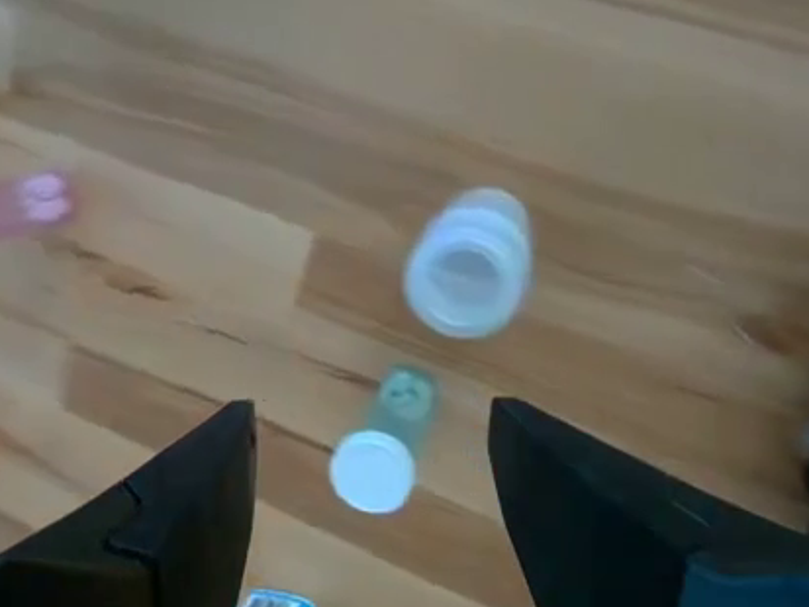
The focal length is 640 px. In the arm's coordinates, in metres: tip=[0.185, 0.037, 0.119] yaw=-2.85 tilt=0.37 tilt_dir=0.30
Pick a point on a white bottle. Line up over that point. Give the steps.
White bottle: pixel (469, 267)
Spot straight below the gripper: (460, 296)
Error right in the image ≈ 0.001 m
Error up in the image ≈ 0.008 m
Image right, in the arm's axes = (cos(yaw), sin(yaw)) = (cos(-2.85), sin(-2.85)) = (-0.958, -0.287)
Image up, in the arm's axes = (-sin(yaw), cos(yaw)) = (0.287, -0.958)
Move = error right × image right + error up × image up = 0.001 × (-0.958, -0.287) + 0.008 × (0.287, -0.958) = (0.001, -0.008) m
Goal = tip + move = (0.185, 0.037) + (0.001, -0.008) = (0.186, 0.029) m
Distance to move = √(0.001² + (-0.008)²) = 0.008 m
Lined up before moving (within 0.02 m)? 0.008 < 0.02, so yes
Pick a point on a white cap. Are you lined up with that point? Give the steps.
White cap: pixel (373, 461)
Spot straight below the gripper: (460, 296)
Error right in the image ≈ -0.023 m
Error up in the image ≈ -0.057 m
Image right, in the arm's axes = (cos(yaw), sin(yaw)) = (cos(-2.85), sin(-2.85)) = (-0.958, -0.287)
Image up, in the arm's axes = (-sin(yaw), cos(yaw)) = (0.287, -0.958)
Move = error right × image right + error up × image up = -0.023 × (-0.958, -0.287) + (-0.057) × (0.287, -0.958) = (0.006, 0.061) m
Goal = tip + move = (0.185, 0.037) + (0.006, 0.061) = (0.191, 0.098) m
Distance to move = √(0.006² + 0.061²) = 0.061 m
Lined up (within 0.02 m)? 0.061 ≥ 0.02, so no
